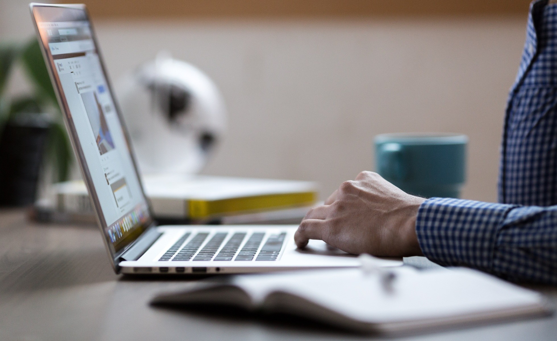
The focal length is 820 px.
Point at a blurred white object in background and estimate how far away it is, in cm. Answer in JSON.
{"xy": [172, 115], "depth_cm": 113.4}
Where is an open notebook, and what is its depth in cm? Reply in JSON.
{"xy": [372, 297], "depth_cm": 52.1}
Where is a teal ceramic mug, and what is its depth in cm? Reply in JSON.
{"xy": [423, 162], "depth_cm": 85.1}
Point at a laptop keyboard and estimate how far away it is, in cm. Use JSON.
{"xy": [226, 249], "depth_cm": 69.6}
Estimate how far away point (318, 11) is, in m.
1.551
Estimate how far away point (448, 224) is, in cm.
63.4
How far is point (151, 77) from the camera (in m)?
1.144
